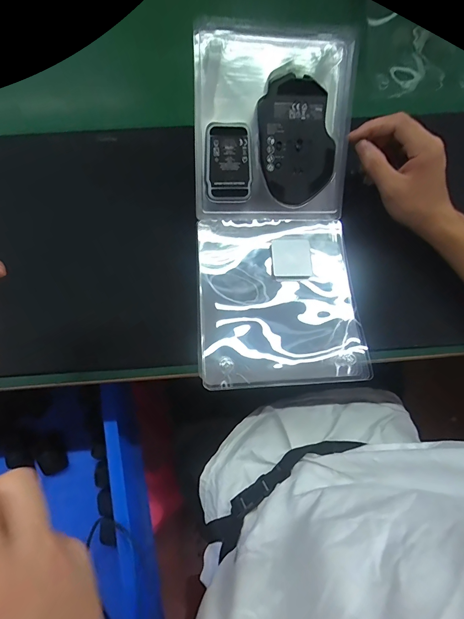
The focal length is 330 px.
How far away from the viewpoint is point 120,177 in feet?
1.30

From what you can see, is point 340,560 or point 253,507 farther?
point 253,507

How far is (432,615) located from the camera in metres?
0.18

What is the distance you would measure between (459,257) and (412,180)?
0.10 metres

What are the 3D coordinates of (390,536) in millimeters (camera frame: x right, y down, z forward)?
(117, 167, 242)

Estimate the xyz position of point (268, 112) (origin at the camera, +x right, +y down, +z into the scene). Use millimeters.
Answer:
(35, -189, 316)

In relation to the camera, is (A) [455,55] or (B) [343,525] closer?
(B) [343,525]

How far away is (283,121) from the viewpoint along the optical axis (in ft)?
1.05

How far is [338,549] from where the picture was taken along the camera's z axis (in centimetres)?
24.1

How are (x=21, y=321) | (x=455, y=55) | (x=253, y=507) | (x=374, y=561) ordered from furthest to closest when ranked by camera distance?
(x=455, y=55) → (x=253, y=507) → (x=21, y=321) → (x=374, y=561)

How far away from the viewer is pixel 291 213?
34.3 cm

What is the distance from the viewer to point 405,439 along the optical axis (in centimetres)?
46.5

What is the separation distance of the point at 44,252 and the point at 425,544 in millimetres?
442

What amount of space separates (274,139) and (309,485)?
36.6 cm

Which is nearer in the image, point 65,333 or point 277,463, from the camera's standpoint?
point 65,333

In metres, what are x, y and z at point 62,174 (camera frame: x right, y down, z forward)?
(-0.206, -0.164, 0.400)

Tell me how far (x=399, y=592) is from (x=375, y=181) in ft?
1.12

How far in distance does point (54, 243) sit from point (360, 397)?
474 millimetres

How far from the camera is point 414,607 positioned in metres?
0.18

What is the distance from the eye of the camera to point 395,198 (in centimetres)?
35.0

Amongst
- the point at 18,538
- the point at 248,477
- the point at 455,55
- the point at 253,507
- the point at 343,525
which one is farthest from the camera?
the point at 455,55

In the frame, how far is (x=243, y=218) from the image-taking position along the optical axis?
1.128 feet

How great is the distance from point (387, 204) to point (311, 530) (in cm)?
32.7
